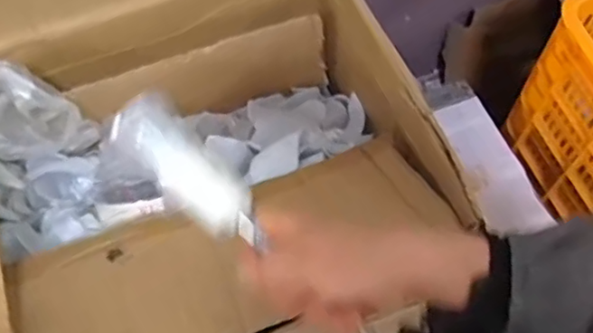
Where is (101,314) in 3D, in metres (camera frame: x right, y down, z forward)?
(-0.150, 0.114, 0.479)

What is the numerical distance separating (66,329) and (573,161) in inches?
28.78

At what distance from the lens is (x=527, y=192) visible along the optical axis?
86.2 centimetres

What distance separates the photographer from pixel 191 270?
0.49m

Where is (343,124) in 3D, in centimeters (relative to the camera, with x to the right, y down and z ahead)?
(5.3, -4.7, 70.2)

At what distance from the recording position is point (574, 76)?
32.39 inches

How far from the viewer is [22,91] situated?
547 mm

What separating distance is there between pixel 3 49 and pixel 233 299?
0.33m

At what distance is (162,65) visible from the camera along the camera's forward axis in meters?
0.63

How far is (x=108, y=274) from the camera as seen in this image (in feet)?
1.67

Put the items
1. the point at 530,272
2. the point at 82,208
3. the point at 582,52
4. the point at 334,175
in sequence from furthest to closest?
the point at 582,52
the point at 82,208
the point at 334,175
the point at 530,272

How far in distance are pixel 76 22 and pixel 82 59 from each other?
0.135 ft

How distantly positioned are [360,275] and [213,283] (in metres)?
0.16

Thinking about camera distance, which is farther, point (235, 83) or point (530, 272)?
point (235, 83)

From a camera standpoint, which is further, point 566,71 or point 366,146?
point 566,71

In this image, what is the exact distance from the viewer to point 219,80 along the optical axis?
2.223 ft

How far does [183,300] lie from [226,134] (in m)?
0.19

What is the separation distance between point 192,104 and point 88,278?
249 millimetres

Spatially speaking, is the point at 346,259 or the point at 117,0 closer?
the point at 346,259

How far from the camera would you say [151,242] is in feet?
1.72

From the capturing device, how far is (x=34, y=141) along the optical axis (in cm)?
58.3

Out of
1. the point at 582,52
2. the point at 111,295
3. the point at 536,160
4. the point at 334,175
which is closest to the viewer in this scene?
the point at 111,295

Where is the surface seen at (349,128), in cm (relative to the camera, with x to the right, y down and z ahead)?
(5.9, -4.3, 69.3)
